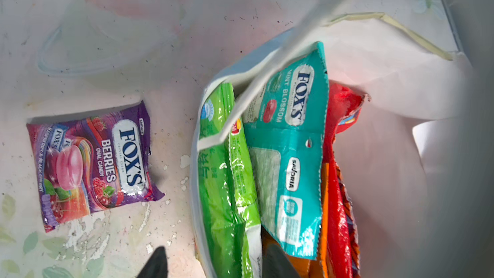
Operator: Which direction, left or right as seen in the image, should the purple packet at (92, 153) be nudged to get it farther from the teal packet at (285, 115)?
Robot: left
Operator: Always grabbing the rightmost remaining item in view, which of the teal packet at (285, 115) or the purple packet at (92, 153) gets picked second?
Robot: the purple packet
